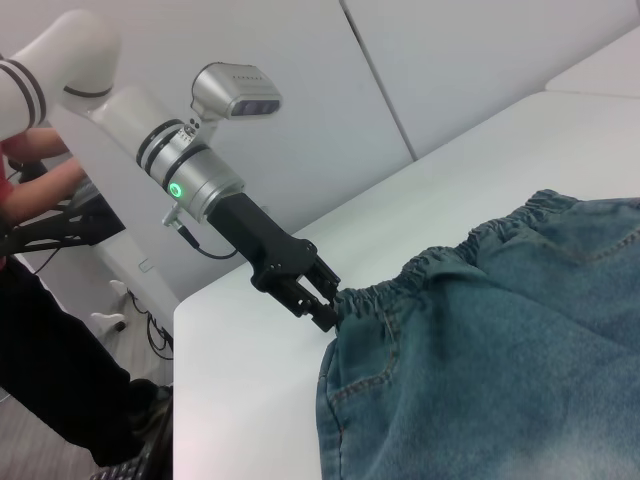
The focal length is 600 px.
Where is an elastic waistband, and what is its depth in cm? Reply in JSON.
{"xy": [358, 302], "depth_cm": 52.3}
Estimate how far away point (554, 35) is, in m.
0.846
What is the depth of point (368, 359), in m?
0.485
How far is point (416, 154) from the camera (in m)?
0.864
